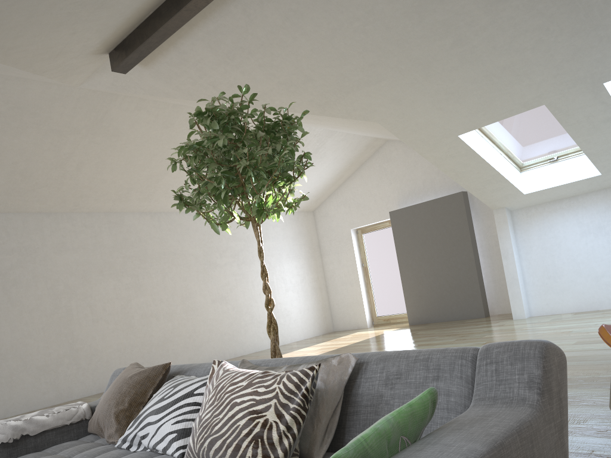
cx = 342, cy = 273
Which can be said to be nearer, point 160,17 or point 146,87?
point 160,17

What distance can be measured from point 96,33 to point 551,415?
4936 mm

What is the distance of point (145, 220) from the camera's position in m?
8.94

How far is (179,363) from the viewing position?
9.01 meters

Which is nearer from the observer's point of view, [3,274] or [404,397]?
[404,397]

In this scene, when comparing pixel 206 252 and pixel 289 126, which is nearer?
pixel 289 126

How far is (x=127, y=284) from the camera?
8.53 metres

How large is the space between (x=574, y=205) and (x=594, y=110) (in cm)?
213

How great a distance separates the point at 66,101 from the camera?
6.11 meters

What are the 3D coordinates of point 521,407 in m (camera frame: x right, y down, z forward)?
(0.45, 0.34, 1.34)

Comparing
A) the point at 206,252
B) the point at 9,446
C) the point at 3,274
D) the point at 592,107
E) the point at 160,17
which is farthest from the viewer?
the point at 206,252

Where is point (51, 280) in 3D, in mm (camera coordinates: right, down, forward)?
(-4226, 111, 7687)

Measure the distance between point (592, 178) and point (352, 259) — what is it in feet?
17.9

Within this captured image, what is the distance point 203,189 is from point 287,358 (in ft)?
3.25

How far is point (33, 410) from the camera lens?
23.9 ft

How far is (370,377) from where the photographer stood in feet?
5.72

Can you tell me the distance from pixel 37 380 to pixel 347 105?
5643 millimetres

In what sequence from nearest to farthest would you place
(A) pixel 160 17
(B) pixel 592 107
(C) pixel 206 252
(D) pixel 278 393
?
(D) pixel 278 393 → (A) pixel 160 17 → (B) pixel 592 107 → (C) pixel 206 252

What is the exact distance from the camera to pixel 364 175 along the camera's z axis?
1101 cm

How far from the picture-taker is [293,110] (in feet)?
20.0

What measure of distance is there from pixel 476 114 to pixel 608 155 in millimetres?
1887

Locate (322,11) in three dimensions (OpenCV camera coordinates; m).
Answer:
(-0.17, -2.30, 4.66)

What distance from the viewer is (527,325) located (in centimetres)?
718
